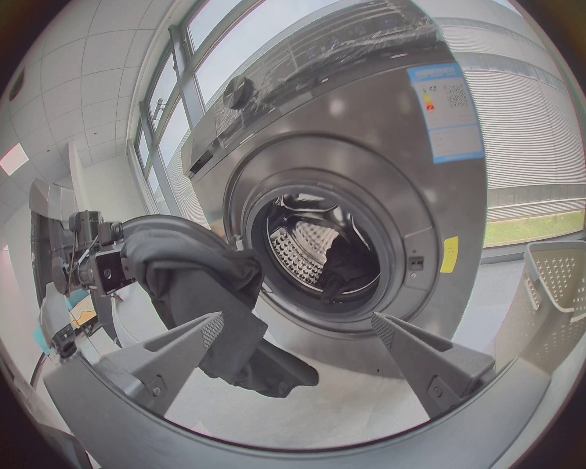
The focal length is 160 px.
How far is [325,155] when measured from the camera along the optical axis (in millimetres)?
199

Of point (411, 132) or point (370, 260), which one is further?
point (370, 260)

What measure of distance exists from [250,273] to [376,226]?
197mm

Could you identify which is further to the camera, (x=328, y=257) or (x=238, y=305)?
(x=328, y=257)

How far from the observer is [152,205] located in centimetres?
253.6

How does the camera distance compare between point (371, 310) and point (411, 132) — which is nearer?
point (411, 132)

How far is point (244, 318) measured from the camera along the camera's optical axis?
18.3cm

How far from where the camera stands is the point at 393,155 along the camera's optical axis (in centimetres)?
15.2

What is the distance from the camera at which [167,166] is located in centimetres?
187.3

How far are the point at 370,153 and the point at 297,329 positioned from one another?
49.4cm

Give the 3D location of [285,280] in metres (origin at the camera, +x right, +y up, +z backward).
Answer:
(-0.022, -0.131, -0.442)

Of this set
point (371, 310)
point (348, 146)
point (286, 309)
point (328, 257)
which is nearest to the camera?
point (348, 146)

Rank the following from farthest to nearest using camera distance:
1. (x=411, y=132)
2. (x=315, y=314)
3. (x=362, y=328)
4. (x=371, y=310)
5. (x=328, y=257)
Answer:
1. (x=328, y=257)
2. (x=315, y=314)
3. (x=362, y=328)
4. (x=371, y=310)
5. (x=411, y=132)

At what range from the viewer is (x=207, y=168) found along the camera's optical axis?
0.323 m

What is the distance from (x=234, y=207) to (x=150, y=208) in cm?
354.9

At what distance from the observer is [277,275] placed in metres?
0.431

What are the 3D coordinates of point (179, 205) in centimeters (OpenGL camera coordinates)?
(-173.5, 44.7, -207.8)

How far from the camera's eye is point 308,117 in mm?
176

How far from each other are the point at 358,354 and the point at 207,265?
0.446 m

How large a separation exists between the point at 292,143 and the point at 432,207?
0.205 m

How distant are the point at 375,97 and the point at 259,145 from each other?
178mm

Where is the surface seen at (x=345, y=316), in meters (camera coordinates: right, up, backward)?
(0.115, -0.183, -0.319)

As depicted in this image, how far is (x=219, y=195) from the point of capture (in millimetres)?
344
